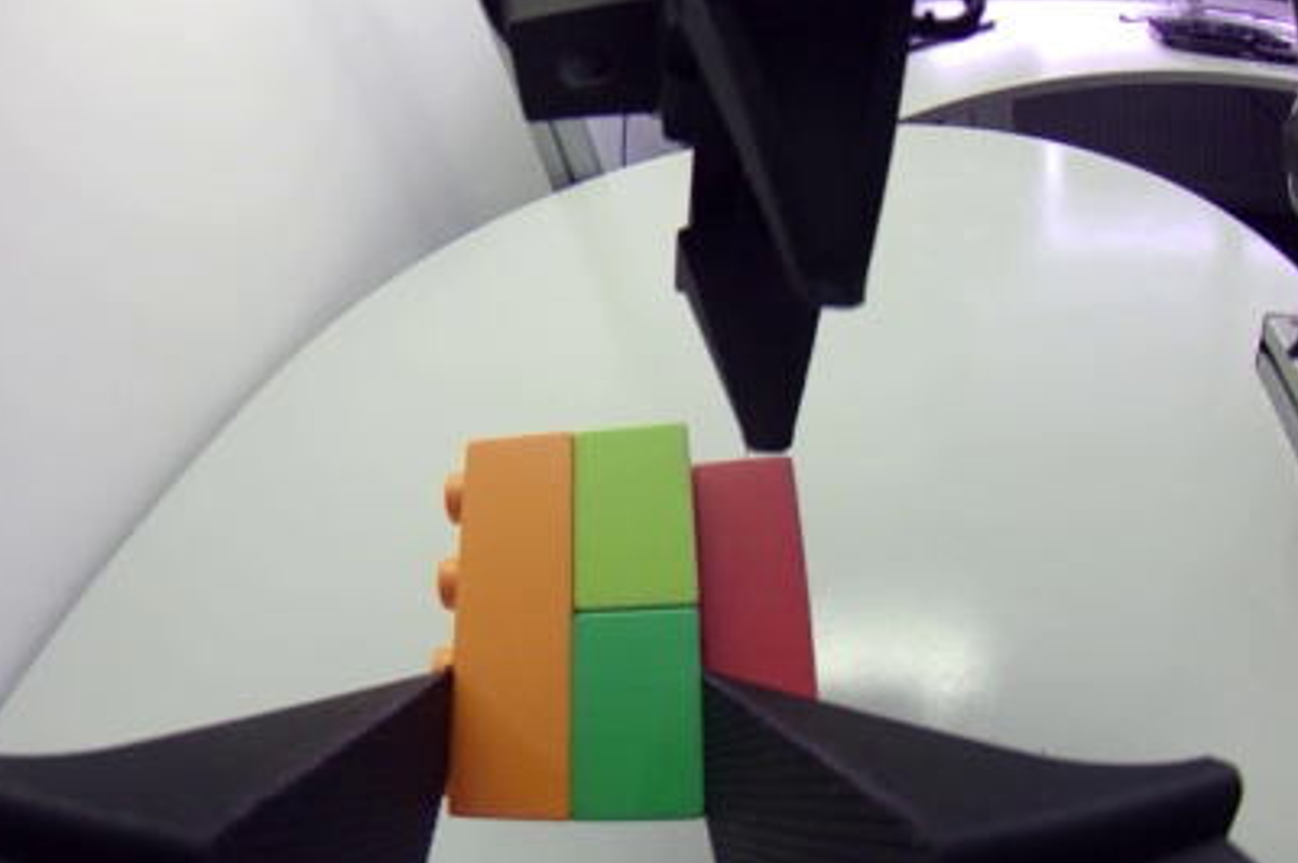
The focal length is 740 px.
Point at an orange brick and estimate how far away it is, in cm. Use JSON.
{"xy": [511, 721], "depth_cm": 10.0}
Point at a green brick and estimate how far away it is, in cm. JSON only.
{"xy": [640, 644], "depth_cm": 10.3}
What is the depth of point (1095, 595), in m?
0.252
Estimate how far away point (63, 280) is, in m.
0.547
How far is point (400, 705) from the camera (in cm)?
7.9
